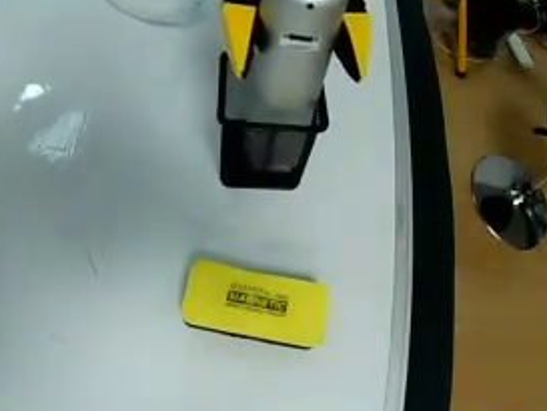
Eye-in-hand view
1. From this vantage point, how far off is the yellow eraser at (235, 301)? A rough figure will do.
About 0.31 metres from the camera.
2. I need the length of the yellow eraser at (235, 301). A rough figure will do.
Estimated 0.11 metres.
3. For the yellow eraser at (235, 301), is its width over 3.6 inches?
No
